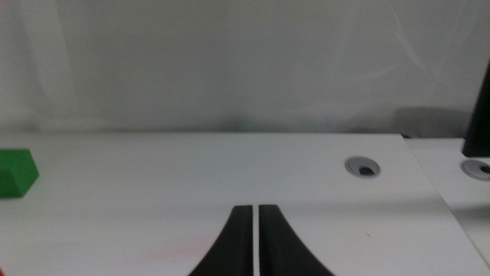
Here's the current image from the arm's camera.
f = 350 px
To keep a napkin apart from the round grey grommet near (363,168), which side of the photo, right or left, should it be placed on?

Left

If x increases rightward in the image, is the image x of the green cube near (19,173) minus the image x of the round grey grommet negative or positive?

Negative

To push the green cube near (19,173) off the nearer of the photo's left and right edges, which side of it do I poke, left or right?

Right

